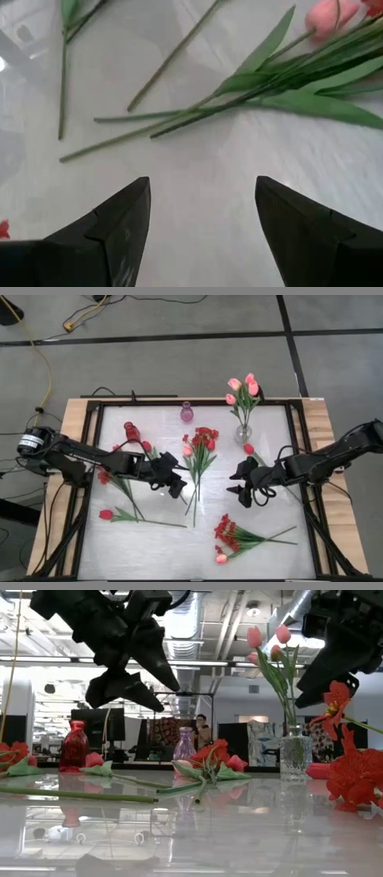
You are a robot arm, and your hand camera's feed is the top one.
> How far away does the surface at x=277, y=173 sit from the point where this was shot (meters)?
0.218 m
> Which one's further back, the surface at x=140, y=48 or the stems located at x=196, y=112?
The surface at x=140, y=48
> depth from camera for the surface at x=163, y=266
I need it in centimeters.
20.3 cm
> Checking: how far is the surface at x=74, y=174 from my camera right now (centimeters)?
26.0 cm
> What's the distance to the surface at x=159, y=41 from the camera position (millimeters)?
322 mm
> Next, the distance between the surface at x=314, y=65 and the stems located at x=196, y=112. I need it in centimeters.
11.7 cm
